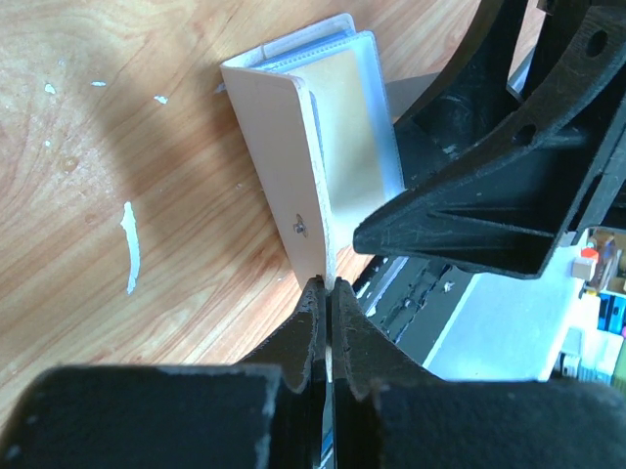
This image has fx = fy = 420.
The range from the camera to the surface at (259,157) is 172 mm.
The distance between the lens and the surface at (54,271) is 139 mm.
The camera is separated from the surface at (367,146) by 199 mm.
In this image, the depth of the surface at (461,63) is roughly 191 mm.
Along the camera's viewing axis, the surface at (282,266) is 212 mm out.
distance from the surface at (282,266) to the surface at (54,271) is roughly 100 mm
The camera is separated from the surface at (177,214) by 167 mm.
